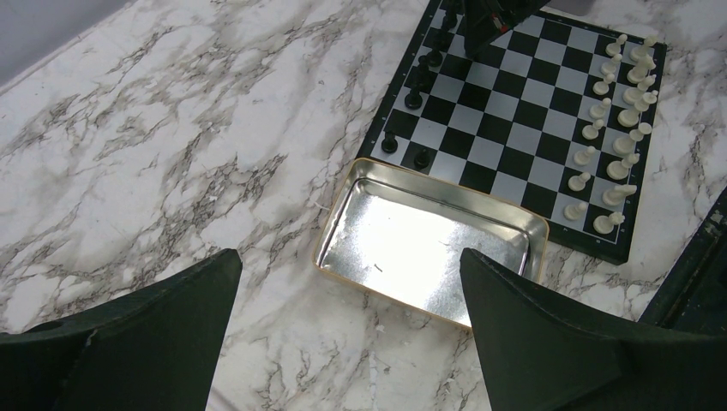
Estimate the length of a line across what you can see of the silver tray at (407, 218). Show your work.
True size ≈ 12.2 cm
Edges: (411, 305), (455, 186)
Size in pixels = sqrt((455 - 411)^2 + (305 - 186)^2) = 127 px
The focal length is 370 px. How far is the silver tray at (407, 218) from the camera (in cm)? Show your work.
Distance from the camera = focal length * true size / size in pixels = 370 * 12.2 / 127 = 35.5 cm
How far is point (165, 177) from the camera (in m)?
0.409
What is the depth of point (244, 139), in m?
0.422
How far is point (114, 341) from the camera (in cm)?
7.4
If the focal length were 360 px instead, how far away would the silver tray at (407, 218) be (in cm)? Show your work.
Distance from the camera = focal length * true size / size in pixels = 360 * 12.2 / 127 = 34.6 cm
